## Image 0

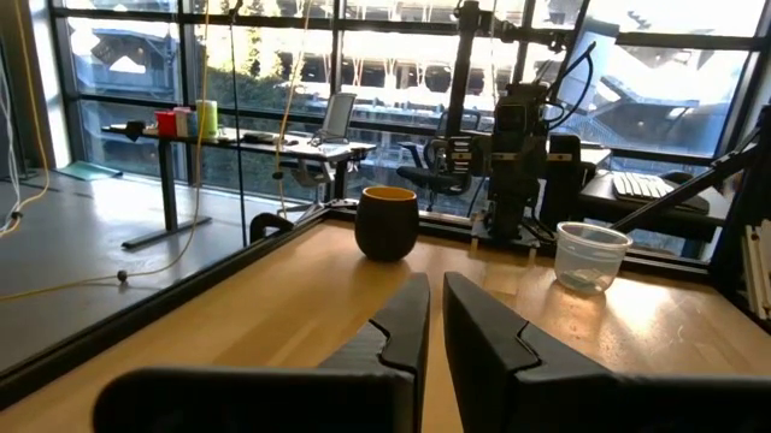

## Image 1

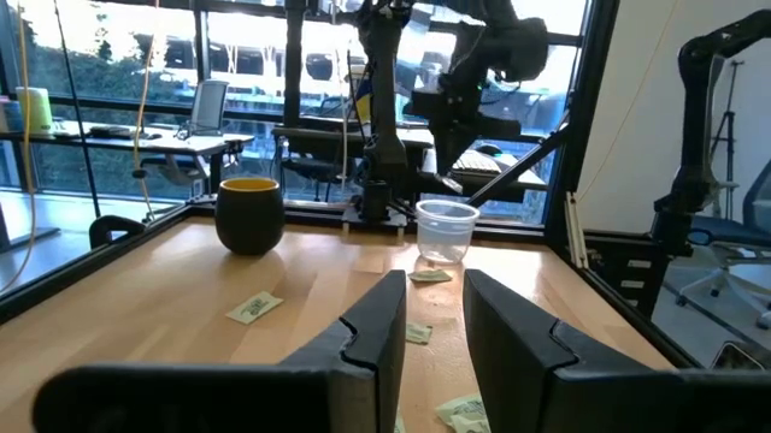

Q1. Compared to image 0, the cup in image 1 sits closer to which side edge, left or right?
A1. left

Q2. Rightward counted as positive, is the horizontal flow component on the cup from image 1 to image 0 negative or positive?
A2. positive

